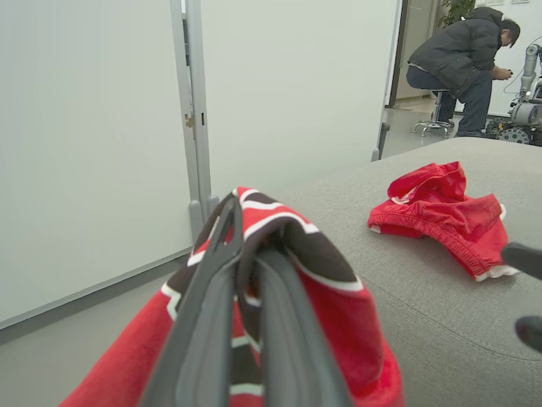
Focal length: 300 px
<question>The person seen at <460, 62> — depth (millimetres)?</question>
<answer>approximately 2390mm</answer>
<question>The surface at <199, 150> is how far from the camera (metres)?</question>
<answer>approximately 0.851m</answer>
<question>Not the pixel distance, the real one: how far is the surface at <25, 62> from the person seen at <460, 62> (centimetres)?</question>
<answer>approximately 284.3cm</answer>
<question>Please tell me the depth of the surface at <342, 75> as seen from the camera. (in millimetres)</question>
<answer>approximately 1165mm</answer>
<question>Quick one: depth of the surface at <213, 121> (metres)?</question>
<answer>approximately 0.850m</answer>
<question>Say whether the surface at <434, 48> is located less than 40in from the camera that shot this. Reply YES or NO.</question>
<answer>NO</answer>
